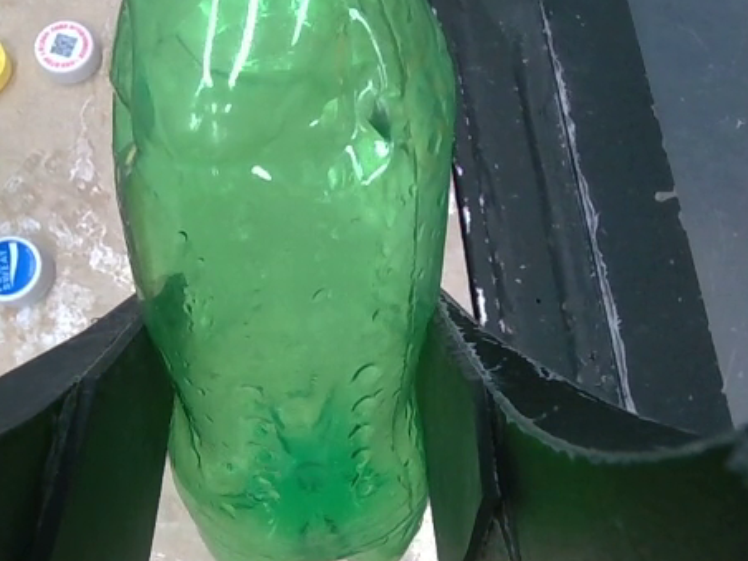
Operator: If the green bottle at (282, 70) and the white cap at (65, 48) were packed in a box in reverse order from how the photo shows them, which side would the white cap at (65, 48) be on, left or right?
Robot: Right.
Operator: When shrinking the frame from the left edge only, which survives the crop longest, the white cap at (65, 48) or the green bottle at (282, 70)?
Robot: The green bottle.
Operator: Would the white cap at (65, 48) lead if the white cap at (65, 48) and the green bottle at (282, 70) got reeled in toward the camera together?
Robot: No.
